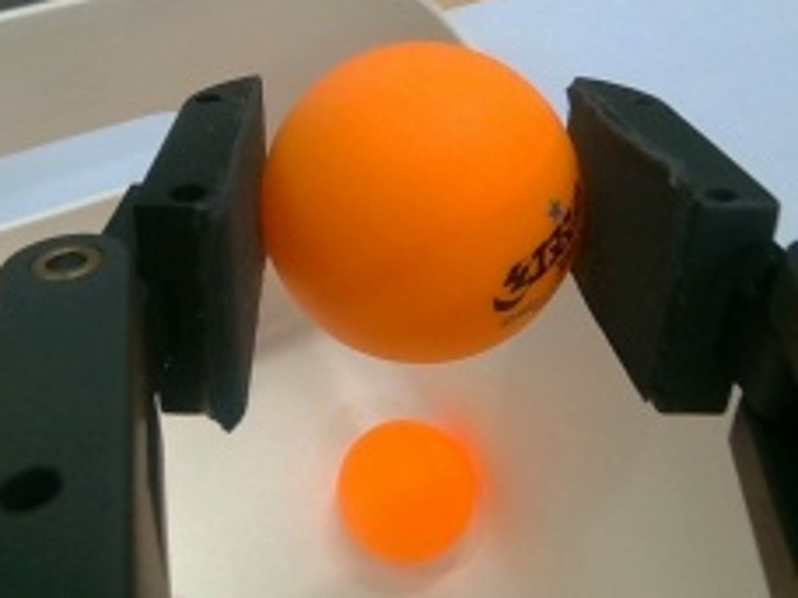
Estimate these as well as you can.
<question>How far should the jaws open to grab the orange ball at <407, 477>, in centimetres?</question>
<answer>4.1 centimetres</answer>
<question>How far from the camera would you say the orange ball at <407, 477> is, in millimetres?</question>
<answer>225 millimetres</answer>
